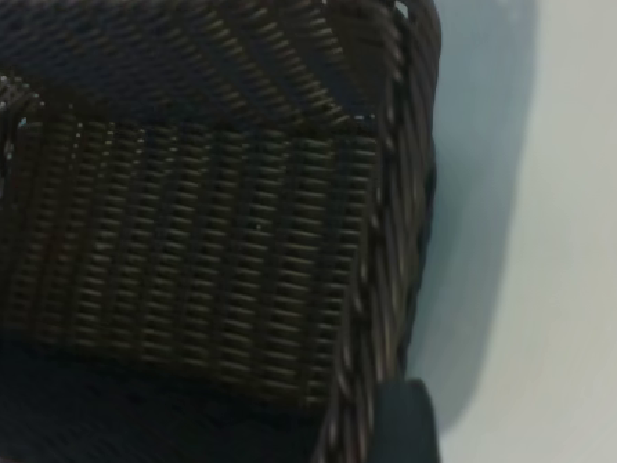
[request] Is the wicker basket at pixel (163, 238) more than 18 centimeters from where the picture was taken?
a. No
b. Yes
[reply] b. Yes
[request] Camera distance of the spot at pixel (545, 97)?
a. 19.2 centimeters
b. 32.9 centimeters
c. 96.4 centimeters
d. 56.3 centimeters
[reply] b. 32.9 centimeters
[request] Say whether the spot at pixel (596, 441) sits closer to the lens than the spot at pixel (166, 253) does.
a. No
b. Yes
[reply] b. Yes
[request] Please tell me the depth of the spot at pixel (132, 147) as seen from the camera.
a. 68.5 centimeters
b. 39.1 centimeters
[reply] b. 39.1 centimeters
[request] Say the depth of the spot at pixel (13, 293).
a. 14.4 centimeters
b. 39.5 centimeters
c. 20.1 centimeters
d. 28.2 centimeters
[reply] b. 39.5 centimeters
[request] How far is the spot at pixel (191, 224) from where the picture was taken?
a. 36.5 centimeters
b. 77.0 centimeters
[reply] a. 36.5 centimeters
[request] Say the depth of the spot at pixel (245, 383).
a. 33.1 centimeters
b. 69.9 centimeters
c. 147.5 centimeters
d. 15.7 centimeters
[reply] a. 33.1 centimeters
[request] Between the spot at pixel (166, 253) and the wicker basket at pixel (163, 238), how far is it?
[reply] 0.9 centimeters
